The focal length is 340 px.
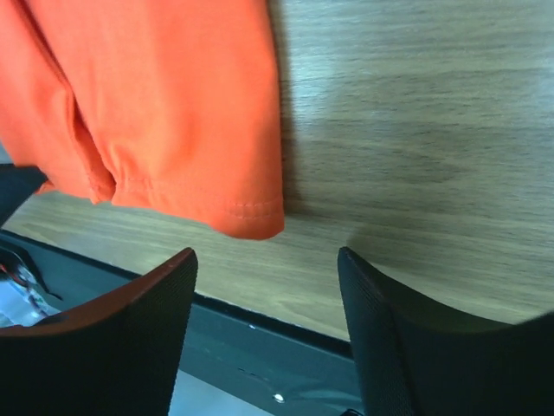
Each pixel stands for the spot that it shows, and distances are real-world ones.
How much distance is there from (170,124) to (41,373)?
4.38 inches

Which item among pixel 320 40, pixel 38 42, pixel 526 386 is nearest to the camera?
pixel 526 386

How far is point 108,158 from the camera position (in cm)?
17.5

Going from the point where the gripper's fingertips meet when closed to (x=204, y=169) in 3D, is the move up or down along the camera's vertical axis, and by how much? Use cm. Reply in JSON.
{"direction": "up", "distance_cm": 3.8}

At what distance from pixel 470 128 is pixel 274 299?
0.459ft

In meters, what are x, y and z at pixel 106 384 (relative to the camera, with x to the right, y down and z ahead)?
(-0.037, 0.037, 0.072)

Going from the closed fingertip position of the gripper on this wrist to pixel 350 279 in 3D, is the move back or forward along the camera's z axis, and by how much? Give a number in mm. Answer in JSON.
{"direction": "back", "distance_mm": 27}

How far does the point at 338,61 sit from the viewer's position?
107 millimetres

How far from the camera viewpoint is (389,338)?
0.260 ft

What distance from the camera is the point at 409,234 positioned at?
0.431 feet

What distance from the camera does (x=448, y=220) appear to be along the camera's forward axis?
0.12m

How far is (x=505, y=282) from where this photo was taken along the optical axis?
0.12m

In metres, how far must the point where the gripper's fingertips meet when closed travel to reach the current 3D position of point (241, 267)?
0.05

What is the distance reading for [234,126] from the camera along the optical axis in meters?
0.13

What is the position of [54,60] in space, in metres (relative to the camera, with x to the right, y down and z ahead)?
(-0.107, -0.071, 0.159)

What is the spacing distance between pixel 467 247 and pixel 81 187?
0.701 ft

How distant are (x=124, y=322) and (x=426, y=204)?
0.10m

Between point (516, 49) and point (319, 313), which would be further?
point (319, 313)

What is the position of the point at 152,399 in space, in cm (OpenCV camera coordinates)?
(-3.6, 5.5, 9.7)

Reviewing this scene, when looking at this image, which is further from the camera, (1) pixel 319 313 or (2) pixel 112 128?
(1) pixel 319 313

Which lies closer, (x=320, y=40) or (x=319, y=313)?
(x=320, y=40)

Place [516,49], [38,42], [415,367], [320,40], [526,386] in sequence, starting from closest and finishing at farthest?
[526,386] < [415,367] < [516,49] < [320,40] < [38,42]

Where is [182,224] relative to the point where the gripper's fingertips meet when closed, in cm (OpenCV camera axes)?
(-5.2, -1.1, 5.3)

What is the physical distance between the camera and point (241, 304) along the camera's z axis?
0.22 m

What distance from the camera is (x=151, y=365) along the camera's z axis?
95 mm

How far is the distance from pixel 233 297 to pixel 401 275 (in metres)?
0.12

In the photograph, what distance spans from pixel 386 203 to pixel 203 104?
0.08m
